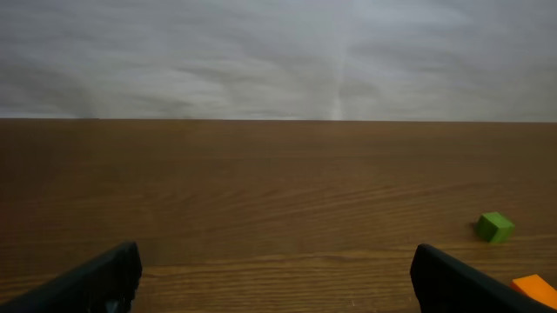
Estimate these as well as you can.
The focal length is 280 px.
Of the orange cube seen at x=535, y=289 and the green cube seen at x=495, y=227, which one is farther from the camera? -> the green cube
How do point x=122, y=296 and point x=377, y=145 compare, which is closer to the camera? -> point x=122, y=296
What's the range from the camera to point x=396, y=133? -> 63.9 centimetres
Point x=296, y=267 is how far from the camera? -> 30.4 centimetres
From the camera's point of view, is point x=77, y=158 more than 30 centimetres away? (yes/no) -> yes
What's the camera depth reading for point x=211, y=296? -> 26.8 centimetres
